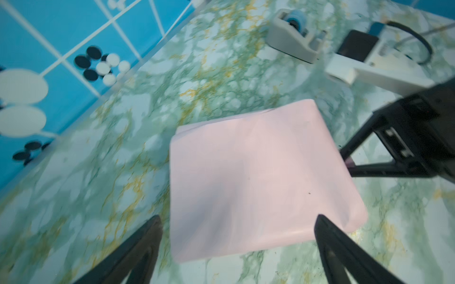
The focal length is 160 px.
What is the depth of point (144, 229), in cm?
8.0
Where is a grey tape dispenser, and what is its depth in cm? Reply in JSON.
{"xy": [293, 37], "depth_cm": 32.0}
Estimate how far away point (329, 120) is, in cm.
29.3
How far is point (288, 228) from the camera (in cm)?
16.4
